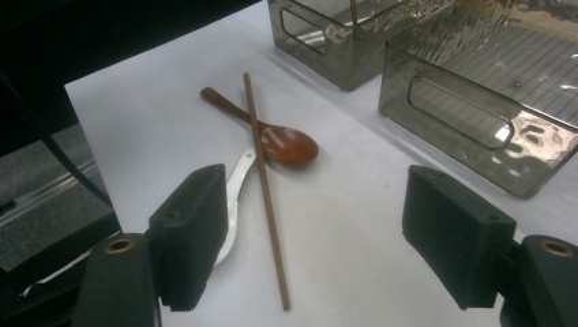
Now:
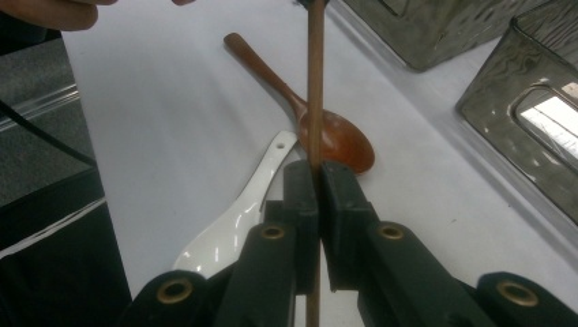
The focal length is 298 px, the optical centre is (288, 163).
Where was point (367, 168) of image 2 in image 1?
[312, 158]
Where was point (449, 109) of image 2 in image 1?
[374, 112]
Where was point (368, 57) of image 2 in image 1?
[311, 88]
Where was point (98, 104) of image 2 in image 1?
[106, 152]
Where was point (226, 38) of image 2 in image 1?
[202, 92]
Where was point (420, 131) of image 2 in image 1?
[355, 130]
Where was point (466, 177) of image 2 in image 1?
[393, 155]
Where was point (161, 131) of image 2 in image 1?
[157, 163]
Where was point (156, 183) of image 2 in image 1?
[155, 200]
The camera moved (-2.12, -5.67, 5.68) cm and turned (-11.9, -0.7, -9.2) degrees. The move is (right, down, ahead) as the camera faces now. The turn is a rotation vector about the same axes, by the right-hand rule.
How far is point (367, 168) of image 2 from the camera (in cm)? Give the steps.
In image 1: (312, 158)
Lens distortion: small
Corrected for the turn = (312, 158) rotated by (11.9, 0.7, 9.2) degrees = (322, 100)
Shift in y = 100 − 168 = -68 px
Pixels from centre = 100 − 163 = -63 px
Depth = (focal length × move down − pixels from centre × move ahead) / shift = (298 × (-5.67) − (-63) × 5.68) / (-68) = (-1689.66 − (-357.84)) / (-68) = -1331.82 / (-68) = 19.6 cm
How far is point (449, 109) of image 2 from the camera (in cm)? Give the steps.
In image 1: (374, 112)
Lens distortion: small
Corrected for the turn = (374, 112) rotated by (11.9, 0.7, 9.2) degrees = (395, 61)
Shift in x = 395 − 449 = -54 px
Pixels from centre = 395 − 288 = 107 px
Depth = (focal length × move right − pixels from centre × move ahead) / shift = (298 × (-2.12) − 107 × 5.68) / (-54) = (-631.76 − 607.76) / (-54) = -1239.52 / (-54) = 23.0 cm
